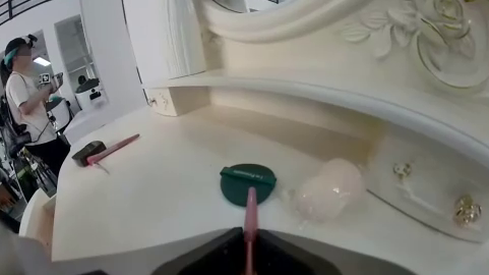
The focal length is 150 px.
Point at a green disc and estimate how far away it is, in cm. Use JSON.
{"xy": [246, 182], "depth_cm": 14.8}
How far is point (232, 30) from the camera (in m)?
0.24
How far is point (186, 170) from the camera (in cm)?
18.4
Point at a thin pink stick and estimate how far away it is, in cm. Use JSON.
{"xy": [250, 208], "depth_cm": 12.4}
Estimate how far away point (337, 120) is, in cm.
21.7
